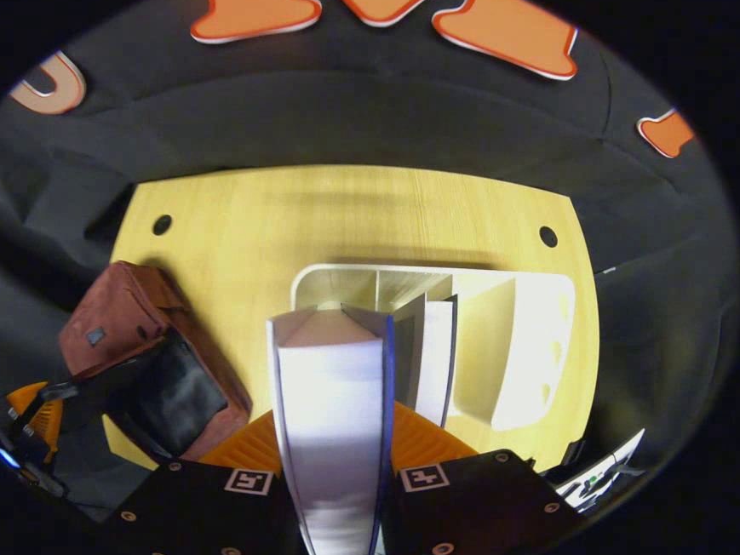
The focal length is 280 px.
Query: So is the schoolbag near column 123, row 324 further from the camera than 20 centimetres, would you say?
Result: yes
Query: Of the two, the spot at pixel column 483, row 305 and the spot at pixel column 239, row 226, which is closest to the camera? Reply in plain English.
Result: The spot at pixel column 483, row 305.
Query: Give me the range from the camera to the bookshelf near column 531, row 349. In centimetres, please. Reply in plain English.
Result: 30.2 centimetres from the camera.
Query: whether the spot at pixel column 478, row 312 is farther from the viewer than the spot at pixel column 508, row 220
Result: no
